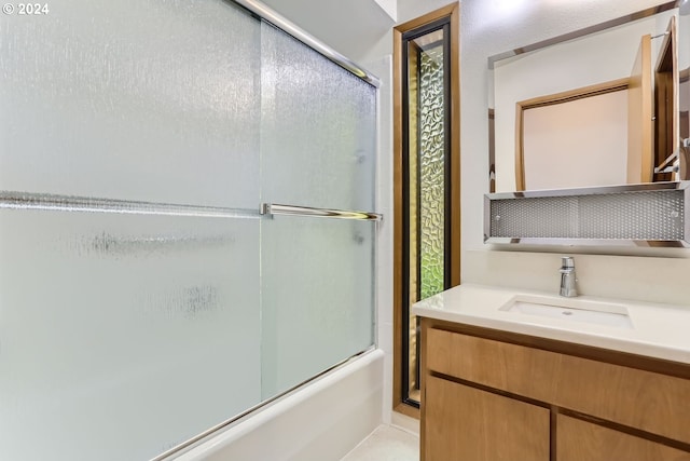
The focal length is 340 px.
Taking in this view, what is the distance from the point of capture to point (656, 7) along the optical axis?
43.8 inches

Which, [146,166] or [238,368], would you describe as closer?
[146,166]

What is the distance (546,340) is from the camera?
33.9 inches

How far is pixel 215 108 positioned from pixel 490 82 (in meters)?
1.10

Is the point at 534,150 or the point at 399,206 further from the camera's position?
the point at 399,206

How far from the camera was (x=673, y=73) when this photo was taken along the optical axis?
1.07 m

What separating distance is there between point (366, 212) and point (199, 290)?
35.5 inches

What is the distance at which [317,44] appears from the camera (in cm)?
142

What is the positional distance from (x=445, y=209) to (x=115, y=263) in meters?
1.29

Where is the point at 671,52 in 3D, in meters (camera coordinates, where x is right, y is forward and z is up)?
(1.04, 1.08, 0.57)

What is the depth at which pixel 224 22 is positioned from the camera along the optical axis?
3.76 ft

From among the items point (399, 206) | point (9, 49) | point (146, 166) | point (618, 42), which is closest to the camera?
point (9, 49)

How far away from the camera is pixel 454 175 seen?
1523 millimetres

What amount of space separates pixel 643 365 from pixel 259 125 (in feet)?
4.24

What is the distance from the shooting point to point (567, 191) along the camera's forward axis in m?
1.24

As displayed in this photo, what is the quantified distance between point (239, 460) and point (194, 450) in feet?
0.52

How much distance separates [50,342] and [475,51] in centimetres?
179

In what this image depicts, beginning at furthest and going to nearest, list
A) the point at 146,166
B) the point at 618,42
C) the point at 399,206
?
the point at 399,206, the point at 618,42, the point at 146,166

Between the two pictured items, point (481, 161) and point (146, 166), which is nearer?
point (146, 166)

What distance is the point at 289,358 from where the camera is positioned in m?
1.37

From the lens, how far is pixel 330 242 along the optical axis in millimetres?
1579

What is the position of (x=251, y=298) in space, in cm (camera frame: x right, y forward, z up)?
(-35, 125, -25)

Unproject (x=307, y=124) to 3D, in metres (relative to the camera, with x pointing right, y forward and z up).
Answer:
(-0.16, 1.45, 0.45)
